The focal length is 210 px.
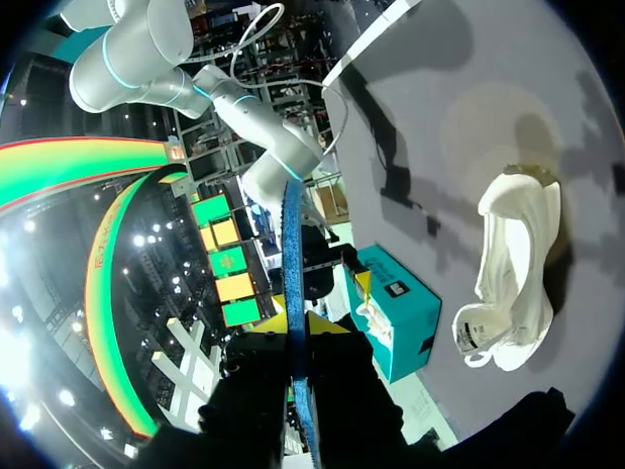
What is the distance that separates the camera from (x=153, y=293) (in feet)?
14.59

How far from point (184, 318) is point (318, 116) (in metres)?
6.59

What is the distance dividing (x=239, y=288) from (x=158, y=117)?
6745mm

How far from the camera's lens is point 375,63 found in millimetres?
375

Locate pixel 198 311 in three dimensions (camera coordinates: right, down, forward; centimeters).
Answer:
(-382.8, 260.7, 613.4)

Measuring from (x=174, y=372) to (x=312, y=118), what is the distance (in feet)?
19.67

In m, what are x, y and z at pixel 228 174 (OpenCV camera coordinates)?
(-0.886, -0.637, 2.085)

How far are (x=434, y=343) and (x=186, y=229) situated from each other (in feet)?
25.22

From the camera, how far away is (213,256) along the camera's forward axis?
7095mm

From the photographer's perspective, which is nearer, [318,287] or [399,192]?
[318,287]

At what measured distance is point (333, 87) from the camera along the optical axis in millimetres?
658

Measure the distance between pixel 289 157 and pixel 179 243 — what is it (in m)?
7.19

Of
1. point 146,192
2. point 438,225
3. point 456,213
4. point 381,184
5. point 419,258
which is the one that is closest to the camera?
point 456,213

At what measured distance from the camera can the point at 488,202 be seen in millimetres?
148

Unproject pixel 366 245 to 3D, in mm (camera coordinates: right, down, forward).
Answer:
(220, 44, 863)

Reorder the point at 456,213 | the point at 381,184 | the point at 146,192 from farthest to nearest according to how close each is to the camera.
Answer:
the point at 146,192, the point at 381,184, the point at 456,213

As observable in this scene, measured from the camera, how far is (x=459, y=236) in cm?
32.9

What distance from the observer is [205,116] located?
69.26 inches

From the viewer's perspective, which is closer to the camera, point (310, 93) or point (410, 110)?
point (410, 110)

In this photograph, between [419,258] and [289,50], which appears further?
[289,50]

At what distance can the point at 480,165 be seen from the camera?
0.778ft

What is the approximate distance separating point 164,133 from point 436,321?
782.3 cm

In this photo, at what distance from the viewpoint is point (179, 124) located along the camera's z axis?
1.69 m
